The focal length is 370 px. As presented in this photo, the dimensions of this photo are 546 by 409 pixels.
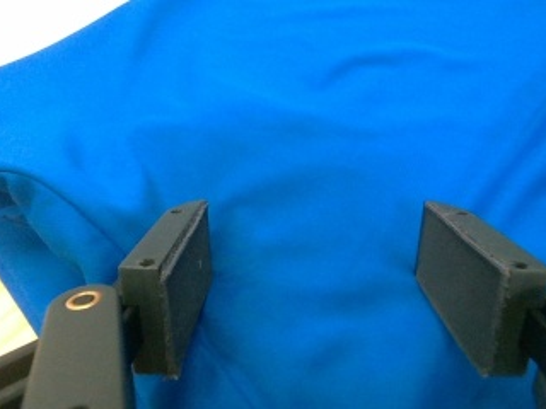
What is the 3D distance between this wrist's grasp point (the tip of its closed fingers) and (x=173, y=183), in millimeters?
45

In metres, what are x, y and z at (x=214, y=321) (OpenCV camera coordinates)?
(-0.014, 0.028, 0.090)

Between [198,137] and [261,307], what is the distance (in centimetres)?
6.0

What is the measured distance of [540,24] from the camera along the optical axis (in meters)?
0.16

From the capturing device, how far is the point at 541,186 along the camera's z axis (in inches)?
4.19

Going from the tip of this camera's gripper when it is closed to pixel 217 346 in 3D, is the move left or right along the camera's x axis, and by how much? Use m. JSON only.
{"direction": "left", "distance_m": 0.026}

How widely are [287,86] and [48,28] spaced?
0.383ft

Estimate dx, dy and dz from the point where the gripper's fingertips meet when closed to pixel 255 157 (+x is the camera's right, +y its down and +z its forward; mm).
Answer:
(-18, -22, 4)

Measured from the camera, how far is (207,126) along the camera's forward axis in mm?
123

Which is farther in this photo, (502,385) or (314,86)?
(314,86)

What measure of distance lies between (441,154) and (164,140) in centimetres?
9.0

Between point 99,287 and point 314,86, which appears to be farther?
point 314,86

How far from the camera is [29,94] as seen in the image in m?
0.14

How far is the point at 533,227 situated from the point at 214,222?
8.8 centimetres

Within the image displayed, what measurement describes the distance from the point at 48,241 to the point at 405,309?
9.4 cm

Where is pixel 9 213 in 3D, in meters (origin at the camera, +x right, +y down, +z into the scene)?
(-0.073, 0.003, 0.104)

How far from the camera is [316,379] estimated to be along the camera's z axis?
83 millimetres

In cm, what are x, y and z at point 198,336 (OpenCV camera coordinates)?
(-1.8, 3.1, 8.8)

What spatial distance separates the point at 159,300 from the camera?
6.9cm

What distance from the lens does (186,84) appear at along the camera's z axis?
14.2 cm

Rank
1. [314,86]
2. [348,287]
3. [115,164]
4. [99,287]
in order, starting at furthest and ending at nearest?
[314,86]
[115,164]
[348,287]
[99,287]

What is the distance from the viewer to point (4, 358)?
0.211ft

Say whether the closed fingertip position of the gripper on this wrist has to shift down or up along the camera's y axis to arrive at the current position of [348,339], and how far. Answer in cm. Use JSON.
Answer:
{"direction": "down", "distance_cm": 2.5}

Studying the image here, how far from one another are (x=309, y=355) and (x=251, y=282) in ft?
0.07

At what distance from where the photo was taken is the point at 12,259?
100 millimetres

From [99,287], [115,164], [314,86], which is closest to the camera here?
[99,287]

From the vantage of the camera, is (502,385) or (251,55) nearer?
(502,385)
